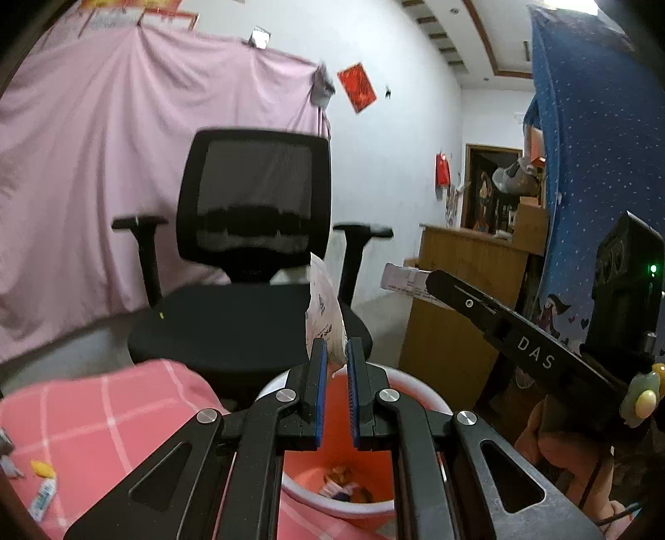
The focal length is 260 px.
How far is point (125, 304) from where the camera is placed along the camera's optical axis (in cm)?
66.1

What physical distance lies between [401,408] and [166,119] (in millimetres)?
1063

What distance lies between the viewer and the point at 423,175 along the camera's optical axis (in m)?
2.275

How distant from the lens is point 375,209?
1.797 metres

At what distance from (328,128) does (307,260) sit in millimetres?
883

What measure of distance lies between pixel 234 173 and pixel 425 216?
227.4 centimetres

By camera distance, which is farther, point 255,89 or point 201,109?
point 255,89

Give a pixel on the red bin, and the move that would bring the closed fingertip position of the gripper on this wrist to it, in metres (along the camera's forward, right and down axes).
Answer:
[416, 382], offset (0.247, 0.134, 0.132)

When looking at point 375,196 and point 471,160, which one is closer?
point 375,196

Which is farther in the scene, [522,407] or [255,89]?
[255,89]

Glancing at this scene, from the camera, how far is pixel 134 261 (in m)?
0.684

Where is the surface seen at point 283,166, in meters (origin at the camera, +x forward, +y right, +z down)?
(0.712, -0.153, -0.345)

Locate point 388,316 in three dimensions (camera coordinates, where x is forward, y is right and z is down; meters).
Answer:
(1.827, 0.402, 0.263)

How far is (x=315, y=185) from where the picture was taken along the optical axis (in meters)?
0.728

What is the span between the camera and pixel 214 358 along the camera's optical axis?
370 mm

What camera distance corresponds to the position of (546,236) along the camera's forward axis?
56.0cm

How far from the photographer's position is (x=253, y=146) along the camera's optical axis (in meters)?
0.682

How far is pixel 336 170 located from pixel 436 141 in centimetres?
176.0
